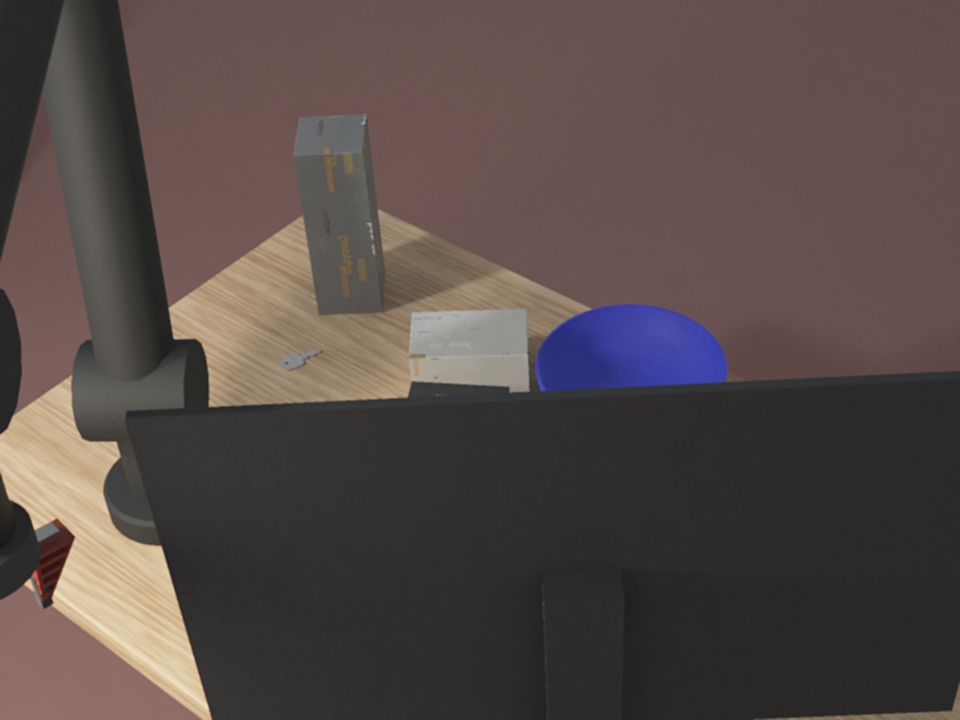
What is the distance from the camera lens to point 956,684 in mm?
1142

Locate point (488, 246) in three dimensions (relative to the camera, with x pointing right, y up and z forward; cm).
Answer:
(1.6, 21.4, 283.4)

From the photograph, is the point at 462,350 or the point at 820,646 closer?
the point at 820,646

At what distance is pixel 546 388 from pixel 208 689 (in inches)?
21.44

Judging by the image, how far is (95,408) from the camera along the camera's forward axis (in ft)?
4.459

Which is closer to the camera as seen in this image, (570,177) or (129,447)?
(129,447)

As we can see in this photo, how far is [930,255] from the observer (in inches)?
108.11

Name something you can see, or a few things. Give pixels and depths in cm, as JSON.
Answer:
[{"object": "box", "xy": [340, 213], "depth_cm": 161.1}]

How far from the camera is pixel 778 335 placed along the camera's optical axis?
8.543ft

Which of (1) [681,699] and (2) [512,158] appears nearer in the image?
(1) [681,699]

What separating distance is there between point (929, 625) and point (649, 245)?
176.5cm

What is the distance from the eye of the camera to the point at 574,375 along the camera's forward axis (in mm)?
1593

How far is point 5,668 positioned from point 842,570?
4.838 ft

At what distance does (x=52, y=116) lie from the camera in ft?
4.067

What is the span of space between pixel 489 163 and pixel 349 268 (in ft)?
4.651

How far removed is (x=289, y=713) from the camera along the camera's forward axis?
1153mm

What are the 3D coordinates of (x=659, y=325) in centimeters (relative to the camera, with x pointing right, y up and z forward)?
(19.2, 3.7, 161.1)

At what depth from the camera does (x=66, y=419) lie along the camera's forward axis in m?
1.599
